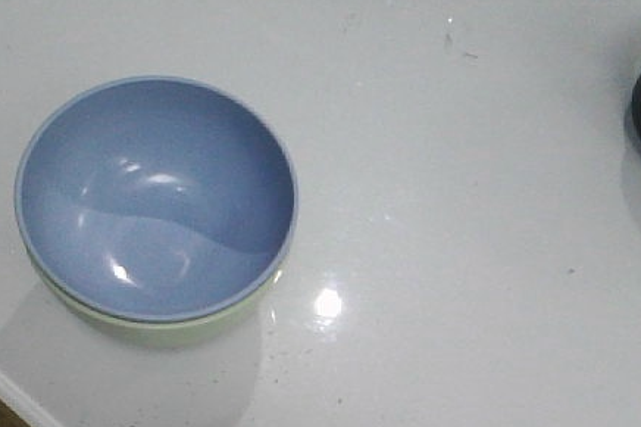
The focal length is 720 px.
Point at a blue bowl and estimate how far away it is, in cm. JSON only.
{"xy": [158, 193], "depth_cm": 40.7}
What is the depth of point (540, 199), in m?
0.462
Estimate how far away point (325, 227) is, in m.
0.439
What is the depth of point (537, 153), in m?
0.484
